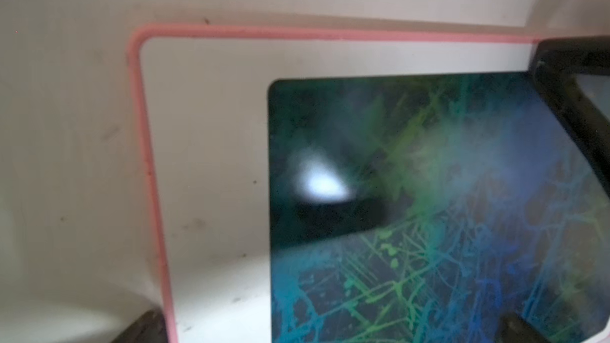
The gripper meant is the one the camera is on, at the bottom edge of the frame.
> Horizontal and vertical move so the jaws point at the tablet in inches? Answer in a sentence.
Translate 0.6in to the right and 0.9in up.
